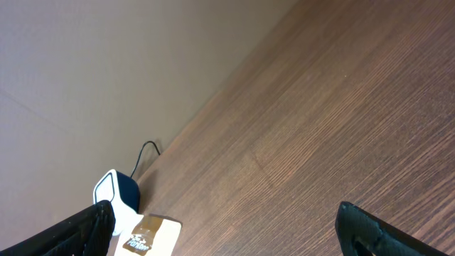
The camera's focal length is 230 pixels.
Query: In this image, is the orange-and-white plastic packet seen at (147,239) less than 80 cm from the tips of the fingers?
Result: Yes.
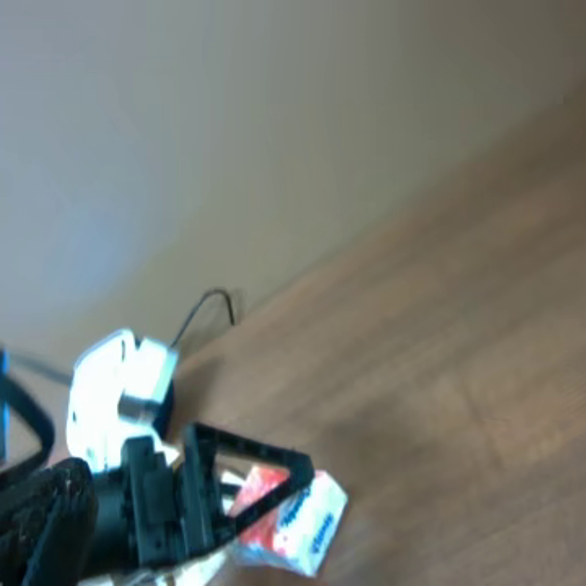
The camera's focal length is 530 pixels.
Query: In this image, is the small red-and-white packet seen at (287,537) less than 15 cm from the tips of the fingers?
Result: No.
